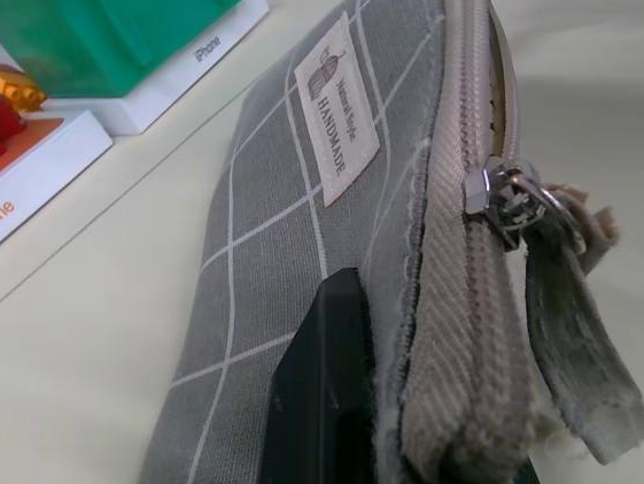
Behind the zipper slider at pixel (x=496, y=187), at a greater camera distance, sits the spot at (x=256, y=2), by 32.2 cm.
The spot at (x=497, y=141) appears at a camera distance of 7.8 cm.
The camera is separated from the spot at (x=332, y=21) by 14.3 cm.
